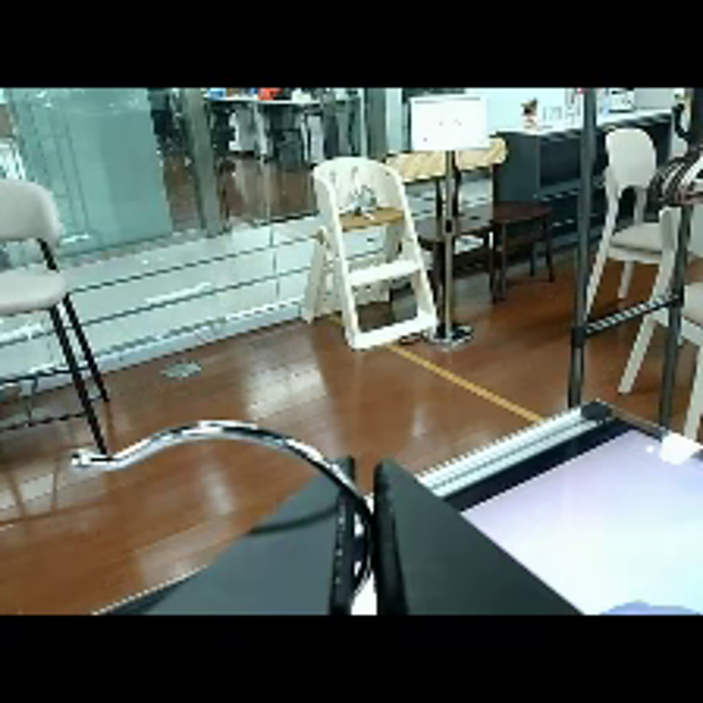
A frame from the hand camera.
From the look of it, the spot at pixel column 563, row 378 is 2.97 m from the camera.
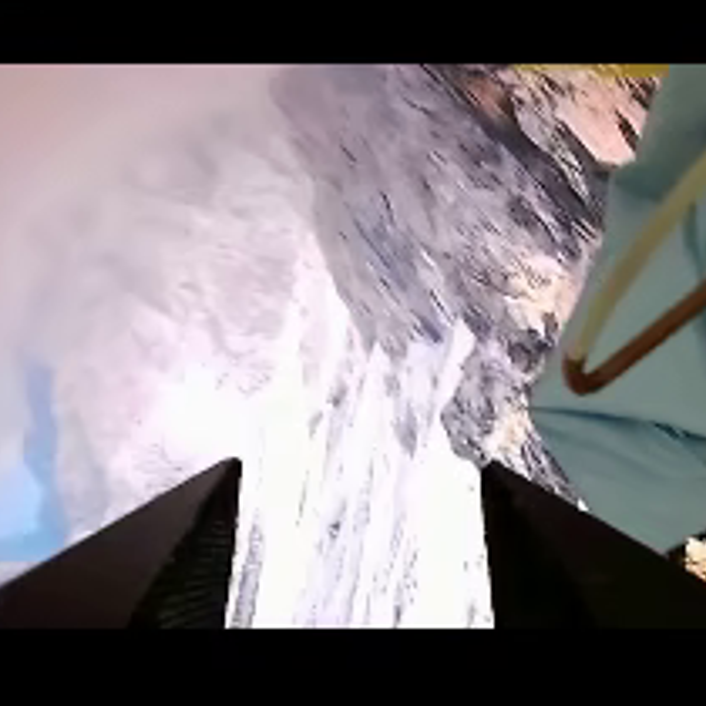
From the look of it, the spot at pixel column 398, row 267 is 0.44 m from the camera.
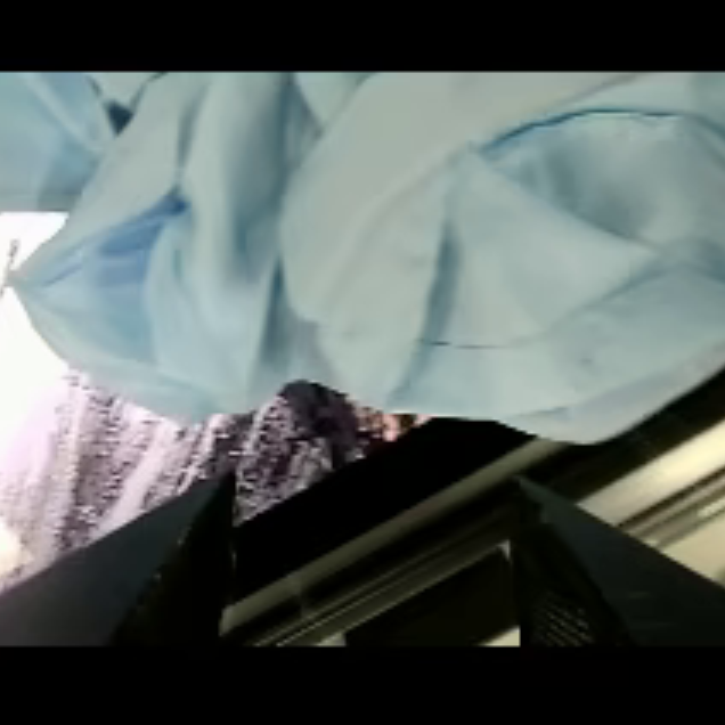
From the look of it, the spot at pixel column 384, row 617 is 0.42 m from the camera.
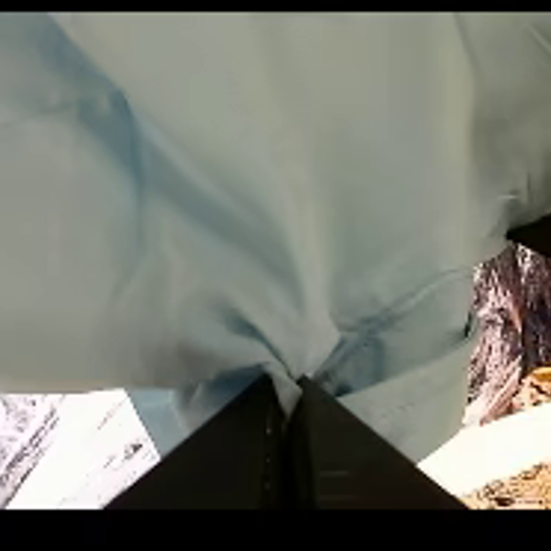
From the look of it, the spot at pixel column 19, row 454 is 0.38 m from the camera.
